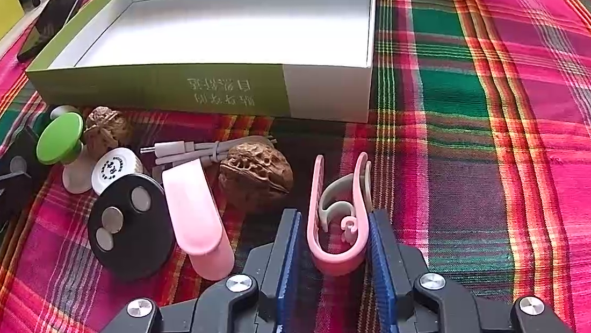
A hand sweeping in sideways from the left side of the frame would come level with which one first, the walnut at x=257, y=177 or the green round disc at x=59, y=143?
the green round disc
Suppose a light puff of air blows the walnut at x=257, y=177 slightly toward the camera's left. Do the walnut at x=257, y=177 and the green round disc at x=59, y=143 end up further apart or closer together?
closer together
If you slide a sheet of paper up over the printed photo from its bottom edge, which of the pink clip at x=200, y=233 or the walnut at x=257, y=177 gets hidden first?
the pink clip
